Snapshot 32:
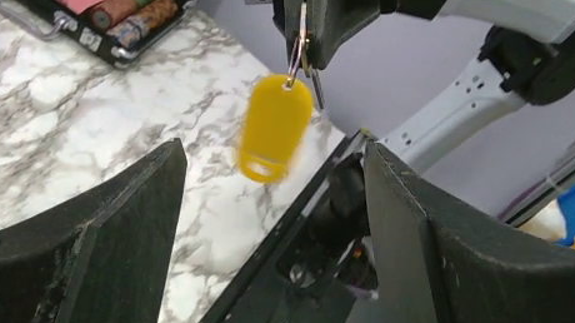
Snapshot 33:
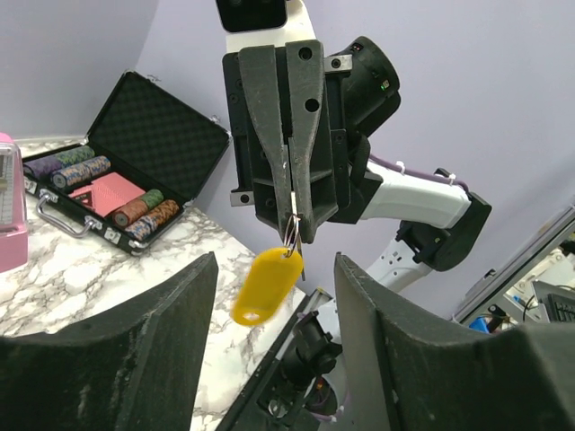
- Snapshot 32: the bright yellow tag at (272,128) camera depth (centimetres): 17.4
